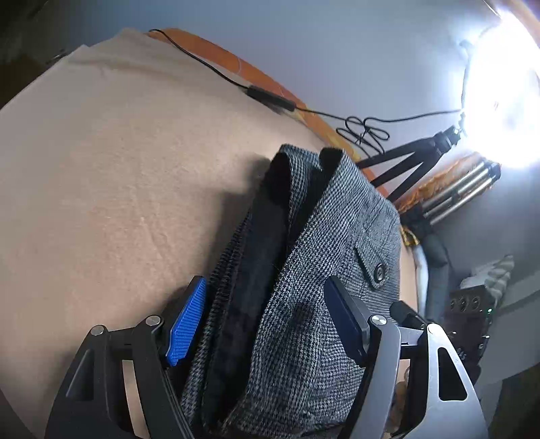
Is the folded pants near (304, 270) at less than 180 millimetres from the camera? Yes or no?
Answer:
Yes
how far away is the tabletop near (118, 169) from the camera in this shot
Reply in plain English.
Answer:
Its depth is about 109 millimetres.
What's the camera depth reading for pixel (271, 149)? Reply in plain English.
Answer:
It's roughly 211 millimetres from the lens.
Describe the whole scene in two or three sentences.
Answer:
A folded dark grey garment lies on a tan surface, with black and blue gripper fingers in the foreground. Behind it are a black cable, dark stand-like equipment and a bright light at the top right. The rest of the background is a plain greyish wall and some clutter.
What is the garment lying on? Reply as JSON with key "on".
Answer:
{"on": "tan surface"}
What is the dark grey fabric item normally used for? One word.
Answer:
Wearing
Pixel (356, 324) is how far from the camera? Reply in plain English.
Answer:
72 millimetres.
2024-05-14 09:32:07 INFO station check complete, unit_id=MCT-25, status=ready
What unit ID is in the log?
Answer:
MCT-25
